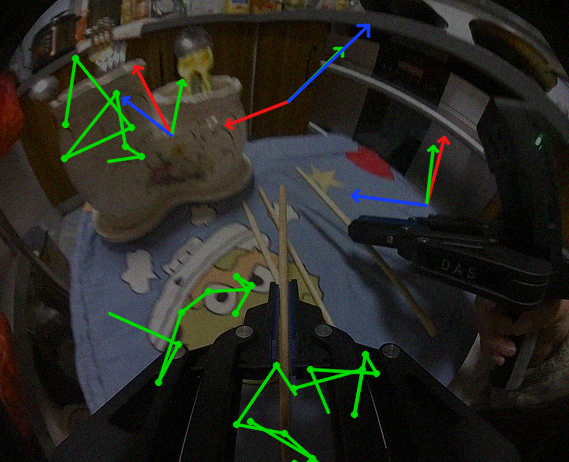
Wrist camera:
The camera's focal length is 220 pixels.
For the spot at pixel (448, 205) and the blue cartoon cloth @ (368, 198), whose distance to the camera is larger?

the spot at pixel (448, 205)

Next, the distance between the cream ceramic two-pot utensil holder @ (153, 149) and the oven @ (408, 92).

0.503 meters

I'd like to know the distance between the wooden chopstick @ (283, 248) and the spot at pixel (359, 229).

0.060 meters

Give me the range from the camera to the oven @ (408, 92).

0.355 meters

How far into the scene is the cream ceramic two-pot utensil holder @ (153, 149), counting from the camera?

0.133 meters

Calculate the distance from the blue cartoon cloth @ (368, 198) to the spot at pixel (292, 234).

0.116 meters

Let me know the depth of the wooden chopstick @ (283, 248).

0.158 meters

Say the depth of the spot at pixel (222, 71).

0.767 meters

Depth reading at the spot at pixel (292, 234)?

0.211 meters

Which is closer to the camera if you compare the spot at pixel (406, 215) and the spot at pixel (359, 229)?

the spot at pixel (359, 229)

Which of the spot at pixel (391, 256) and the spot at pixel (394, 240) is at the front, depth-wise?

the spot at pixel (394, 240)

